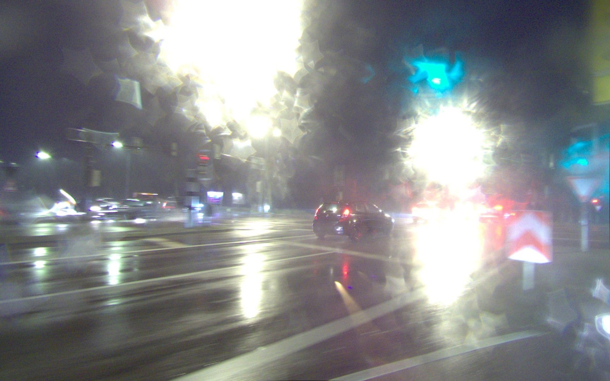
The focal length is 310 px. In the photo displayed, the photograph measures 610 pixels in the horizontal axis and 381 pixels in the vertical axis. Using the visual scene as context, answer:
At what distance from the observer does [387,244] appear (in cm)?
1005

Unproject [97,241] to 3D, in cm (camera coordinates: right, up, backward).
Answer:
(-699, -157, -1043)

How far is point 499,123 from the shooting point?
498cm

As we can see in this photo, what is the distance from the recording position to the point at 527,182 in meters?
34.7

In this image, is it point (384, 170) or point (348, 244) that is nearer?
point (348, 244)

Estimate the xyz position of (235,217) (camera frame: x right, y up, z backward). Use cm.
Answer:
(-512, -172, -2237)

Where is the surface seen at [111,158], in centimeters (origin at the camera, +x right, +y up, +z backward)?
(-4136, 690, -6619)

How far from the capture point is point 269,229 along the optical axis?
1427 centimetres

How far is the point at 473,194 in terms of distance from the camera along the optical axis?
5247 millimetres

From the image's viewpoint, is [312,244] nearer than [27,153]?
Yes

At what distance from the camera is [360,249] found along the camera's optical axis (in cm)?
896

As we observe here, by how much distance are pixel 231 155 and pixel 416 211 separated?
19.0 meters

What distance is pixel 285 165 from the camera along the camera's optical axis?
46269 mm

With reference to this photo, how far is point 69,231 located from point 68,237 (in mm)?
1439

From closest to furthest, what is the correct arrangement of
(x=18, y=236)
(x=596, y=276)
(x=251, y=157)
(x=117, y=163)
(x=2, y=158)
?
(x=596, y=276) < (x=18, y=236) < (x=2, y=158) < (x=251, y=157) < (x=117, y=163)

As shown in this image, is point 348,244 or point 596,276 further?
point 348,244

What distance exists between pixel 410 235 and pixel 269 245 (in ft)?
20.5

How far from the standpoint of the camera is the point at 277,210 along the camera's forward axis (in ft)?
145

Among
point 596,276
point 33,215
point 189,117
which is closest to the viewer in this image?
point 596,276

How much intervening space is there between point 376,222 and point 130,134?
72.7ft

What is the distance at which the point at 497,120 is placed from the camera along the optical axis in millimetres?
5124

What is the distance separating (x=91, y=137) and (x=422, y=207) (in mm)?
23883

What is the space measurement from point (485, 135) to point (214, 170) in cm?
4768
